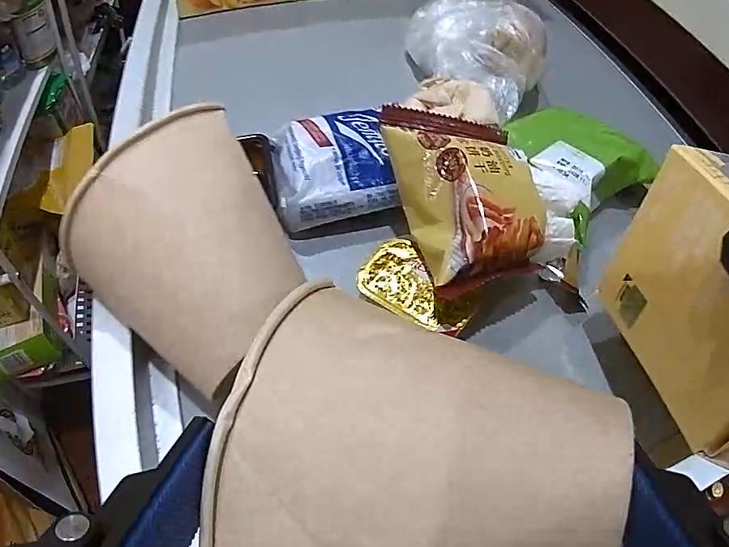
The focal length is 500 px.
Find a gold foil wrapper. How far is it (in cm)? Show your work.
Pixel: (392, 277)
Edges: (371, 256), (465, 325)
Apparent span = sqrt((465 - 371)^2 + (325 - 256)^2) = 117 px
Physical span: about 4.9 cm
Depth = focal length * physical span / apparent span = 500 * 4.9 / 117 = 20.9 cm
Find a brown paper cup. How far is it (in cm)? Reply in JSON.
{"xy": [392, 471], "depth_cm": 9.6}
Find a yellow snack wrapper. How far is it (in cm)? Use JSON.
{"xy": [478, 215], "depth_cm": 18.7}
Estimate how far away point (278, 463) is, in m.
0.098
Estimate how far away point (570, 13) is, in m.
0.407
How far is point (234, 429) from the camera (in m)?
0.102
